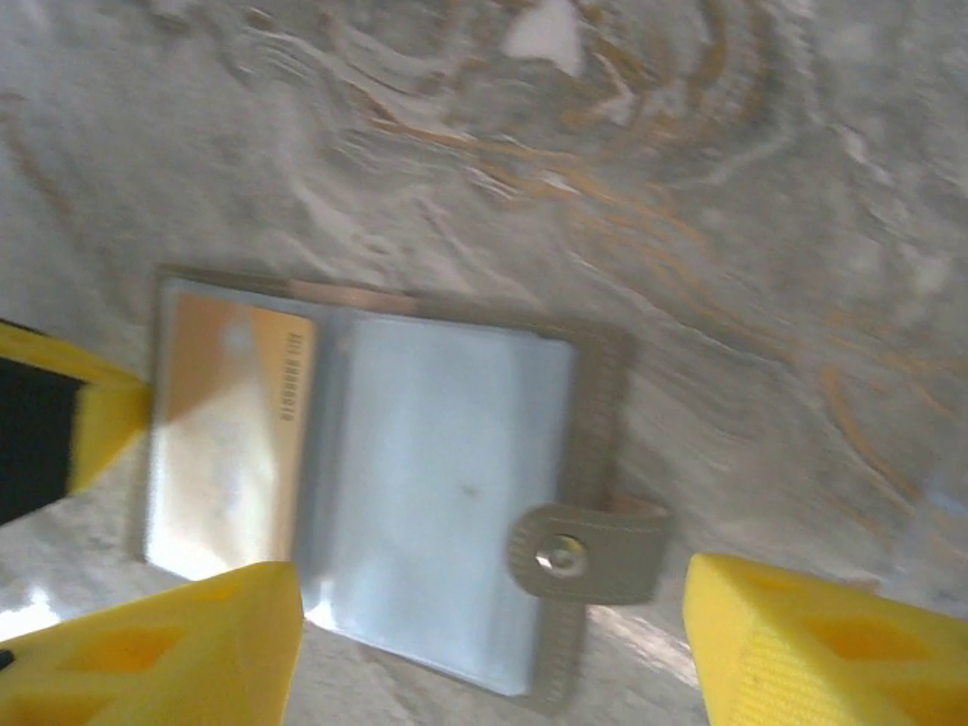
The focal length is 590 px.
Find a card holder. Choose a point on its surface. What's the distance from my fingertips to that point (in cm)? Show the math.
Where the fingertips would meet: pixel (492, 587), depth ≈ 9.3 cm
Card holder: pixel (456, 525), depth ≈ 15.9 cm
Ahead = object depth - fingertip depth = 15.9 - 9.3 = 6.6 cm
Right of the fingertips ≈ -0.9 cm
Down from the fingertips ≈ 0.8 cm
Total distance = √(ahead² + right² + down²) = √(6.6² + (-0.9)² + 0.8²) = 6.7 cm
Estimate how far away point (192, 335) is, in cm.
18.1
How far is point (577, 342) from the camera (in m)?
0.15
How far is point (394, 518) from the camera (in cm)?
16.5
